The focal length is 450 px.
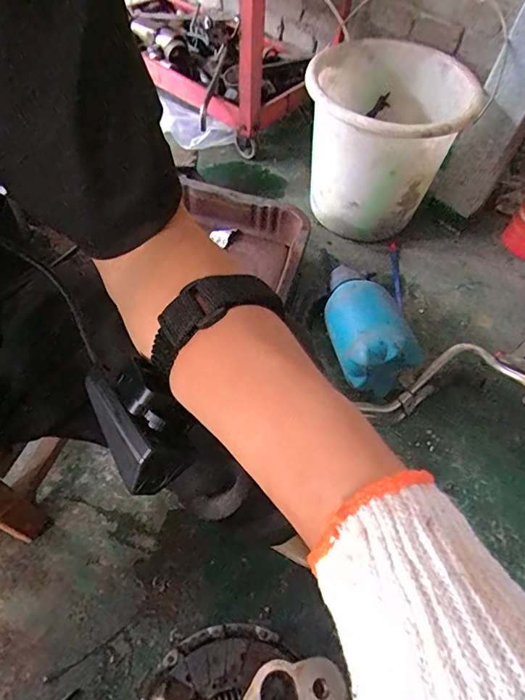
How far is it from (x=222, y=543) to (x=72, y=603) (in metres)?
0.216

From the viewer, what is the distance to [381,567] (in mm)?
107

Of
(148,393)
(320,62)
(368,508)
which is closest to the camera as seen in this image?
(368,508)

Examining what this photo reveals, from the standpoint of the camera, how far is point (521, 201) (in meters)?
1.090

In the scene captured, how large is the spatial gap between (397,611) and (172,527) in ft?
2.077

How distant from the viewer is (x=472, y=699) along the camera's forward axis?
0.086 m

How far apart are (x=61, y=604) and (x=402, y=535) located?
665 mm

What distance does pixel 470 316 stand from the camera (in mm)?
942

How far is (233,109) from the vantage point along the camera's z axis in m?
1.046

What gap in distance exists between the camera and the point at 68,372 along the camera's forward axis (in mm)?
368

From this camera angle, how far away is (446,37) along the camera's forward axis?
88.7 centimetres

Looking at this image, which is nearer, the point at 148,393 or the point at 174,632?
the point at 148,393

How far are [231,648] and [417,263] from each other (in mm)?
791

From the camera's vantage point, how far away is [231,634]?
0.570 meters

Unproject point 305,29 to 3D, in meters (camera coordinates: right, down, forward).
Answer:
(0.110, -0.816, 1.134)

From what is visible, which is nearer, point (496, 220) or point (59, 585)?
point (59, 585)

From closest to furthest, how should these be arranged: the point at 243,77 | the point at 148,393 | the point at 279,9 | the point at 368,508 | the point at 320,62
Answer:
the point at 368,508, the point at 148,393, the point at 320,62, the point at 243,77, the point at 279,9

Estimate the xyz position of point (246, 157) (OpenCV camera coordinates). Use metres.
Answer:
(-0.040, -0.494, 1.143)

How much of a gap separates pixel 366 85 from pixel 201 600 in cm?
101.2

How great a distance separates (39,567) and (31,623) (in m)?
0.069

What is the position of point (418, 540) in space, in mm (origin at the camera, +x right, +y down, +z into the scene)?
(38, 46, 108)

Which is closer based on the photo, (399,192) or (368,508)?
(368,508)

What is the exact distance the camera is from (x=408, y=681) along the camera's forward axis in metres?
0.094
